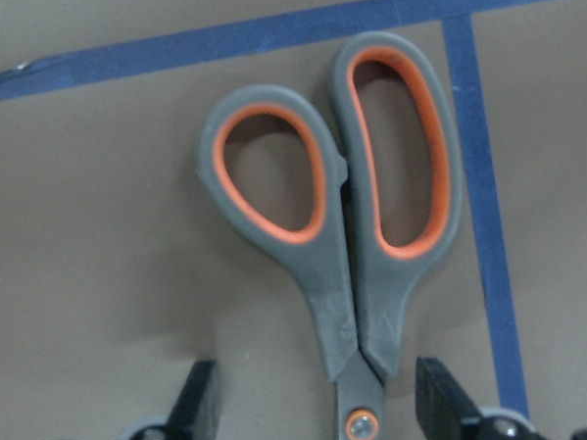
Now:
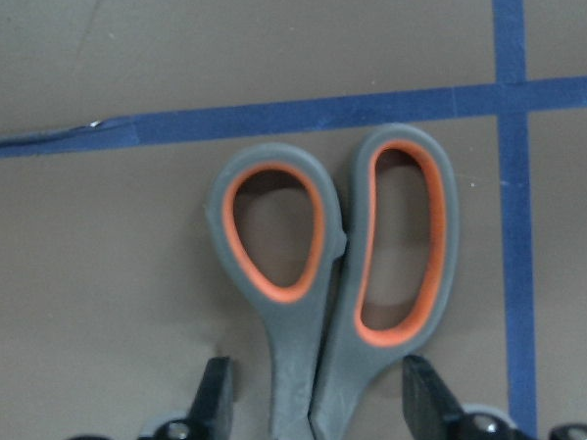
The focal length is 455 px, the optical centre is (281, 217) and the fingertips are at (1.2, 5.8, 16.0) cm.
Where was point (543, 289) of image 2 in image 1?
[507, 191]
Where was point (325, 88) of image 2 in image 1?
[264, 7]
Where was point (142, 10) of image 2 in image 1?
out of view
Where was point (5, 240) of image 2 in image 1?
out of view
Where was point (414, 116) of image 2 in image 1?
[358, 28]
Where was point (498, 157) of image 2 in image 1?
[447, 62]
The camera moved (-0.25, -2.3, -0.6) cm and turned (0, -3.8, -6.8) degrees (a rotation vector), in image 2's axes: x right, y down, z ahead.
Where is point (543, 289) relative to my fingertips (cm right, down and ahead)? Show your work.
Match in image 1: (507, 191)
Lens distortion: small
With the camera's turn undone = (507, 191) rotated by (0, 3.8, 6.8) degrees = (547, 220)
Shift in y = 220 - 289 = -69 px
Pixels from centre = 220 - 217 = 3 px
Depth = (focal length * move down - pixels from centre * move ahead) / shift = (455 * (-2.3) - 3 * (-0.6)) / (-69) = (-1046.5 - (-1.8)) / (-69) = -1044.7 / (-69) = 15.1 cm
Right of the camera = (x - centre x) * depth / focal length = (543 - 281) * 15.1 / 455 = 8.7 cm
Down from the camera = (y - centre y) * depth / focal length = (289 - 217) * 15.1 / 455 = 2.4 cm
Offset = (right, down, depth) - fingertips = (8.7, 2.4, 15.1) - (1.2, 5.8, 16.0) = (7.5, -3.4, -0.9) cm
Would the fingertips close on that exact spot? no
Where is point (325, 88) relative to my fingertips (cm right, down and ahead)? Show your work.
Match in image 1: (264, 7)
Lens distortion: small
With the camera's turn undone = (264, 7) rotated by (0, 3.8, 6.8) degrees = (319, 8)
Shift in y = 8 - 88 = -80 px
Pixels from centre = 8 - 217 = -209 px
Depth = (focal length * move down - pixels from centre * move ahead) / shift = (455 * (-2.3) - (-209) * (-0.6)) / (-80) = (-1046.5 - 125.4) / (-80) = -1171.9 / (-80) = 14.6 cm
Right of the camera = (x - centre x) * depth / focal length = (325 - 281) * 14.6 / 455 = 1.4 cm
Down from the camera = (y - centre y) * depth / focal length = (88 - 217) * 14.6 / 455 = -4.1 cm
Offset = (right, down, depth) - fingertips = (1.4, -4.1, 14.6) - (1.2, 5.8, 16.0) = (0.2, -9.9, -1.4) cm
Would the fingertips close on that exact spot? no
